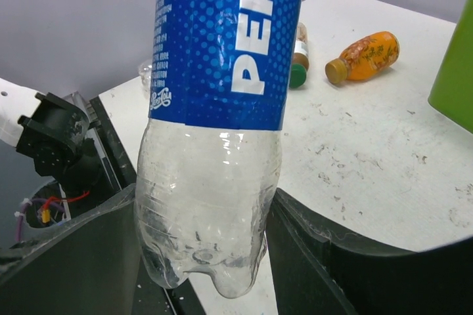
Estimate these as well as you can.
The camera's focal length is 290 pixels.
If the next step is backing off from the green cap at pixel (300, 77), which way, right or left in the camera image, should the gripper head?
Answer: left
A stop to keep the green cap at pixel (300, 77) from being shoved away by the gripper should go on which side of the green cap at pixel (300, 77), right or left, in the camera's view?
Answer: right
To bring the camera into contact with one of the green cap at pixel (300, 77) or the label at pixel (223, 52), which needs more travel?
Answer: the green cap
